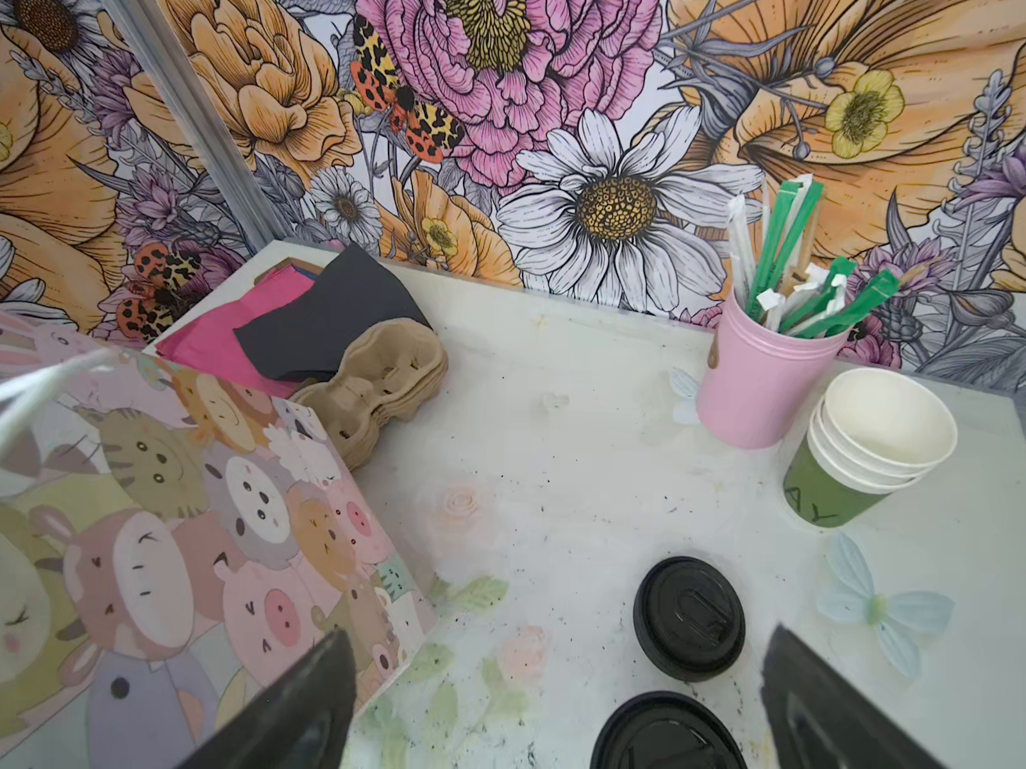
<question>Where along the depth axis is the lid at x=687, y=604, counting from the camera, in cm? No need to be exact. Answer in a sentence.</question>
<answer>Seen from the camera, the lid at x=687, y=604 lies at a depth of 36 cm.</answer>
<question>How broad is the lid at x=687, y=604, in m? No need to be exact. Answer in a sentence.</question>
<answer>To fit around the lid at x=687, y=604, the fingers should spread 0.09 m.</answer>
